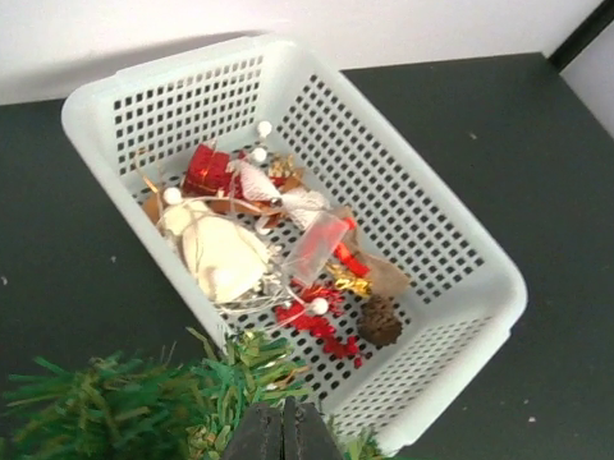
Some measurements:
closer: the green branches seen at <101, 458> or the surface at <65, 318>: green branches seen at <101, 458>
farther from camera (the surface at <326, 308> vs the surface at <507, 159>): surface at <507, 159>
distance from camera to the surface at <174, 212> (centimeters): 44.3
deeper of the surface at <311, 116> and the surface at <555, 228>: surface at <555, 228>
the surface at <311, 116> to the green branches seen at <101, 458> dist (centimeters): 42.8
